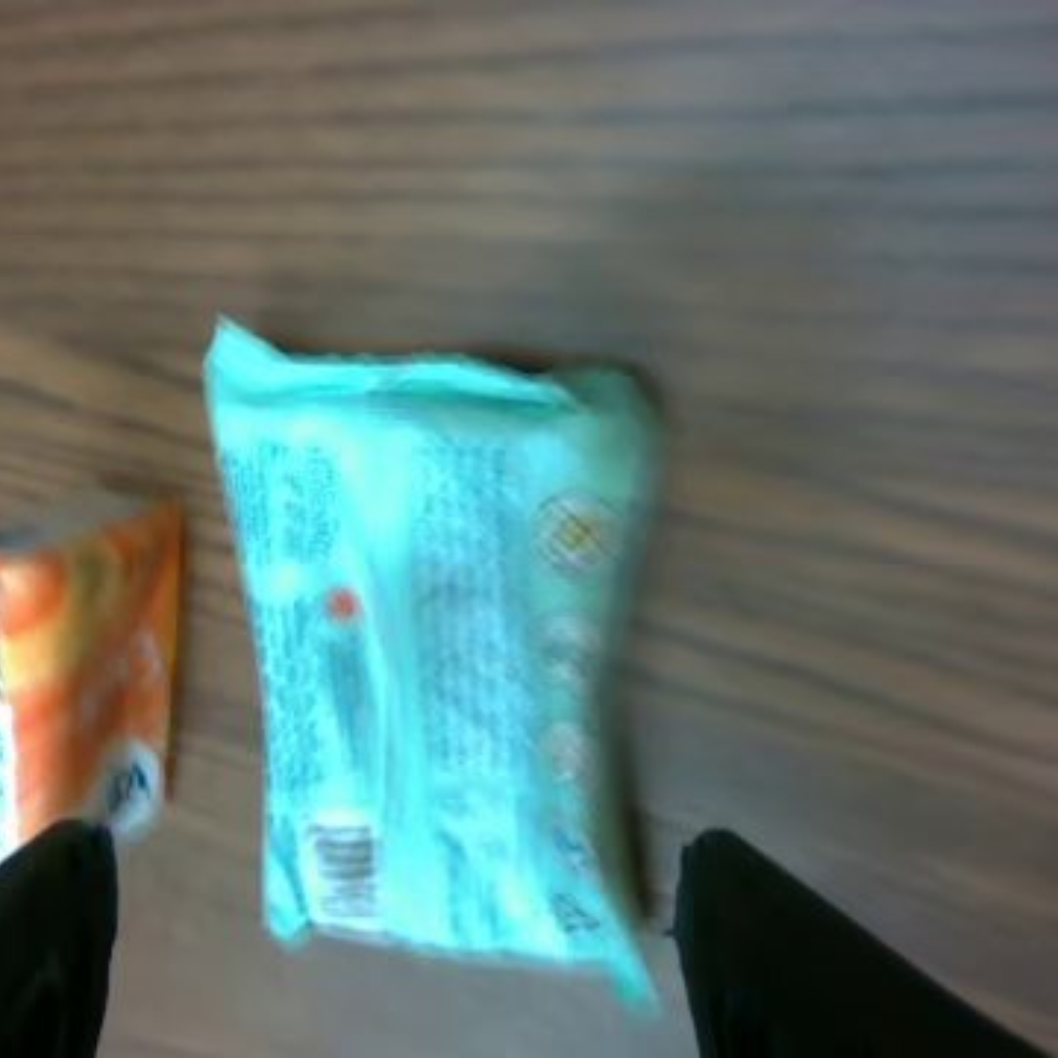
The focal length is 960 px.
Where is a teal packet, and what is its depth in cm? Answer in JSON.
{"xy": [442, 474], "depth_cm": 16.0}
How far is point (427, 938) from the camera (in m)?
0.186
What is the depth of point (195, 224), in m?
0.188
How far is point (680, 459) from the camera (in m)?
0.170
